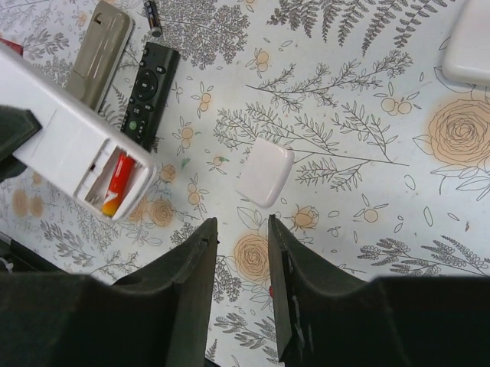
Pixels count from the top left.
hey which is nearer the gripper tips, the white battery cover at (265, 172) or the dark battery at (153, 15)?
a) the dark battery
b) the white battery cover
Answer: b) the white battery cover
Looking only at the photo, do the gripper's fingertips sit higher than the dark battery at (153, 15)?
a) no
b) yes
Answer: a) no
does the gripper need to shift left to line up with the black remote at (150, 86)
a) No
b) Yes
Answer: b) Yes
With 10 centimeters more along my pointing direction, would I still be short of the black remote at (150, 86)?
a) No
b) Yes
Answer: b) Yes
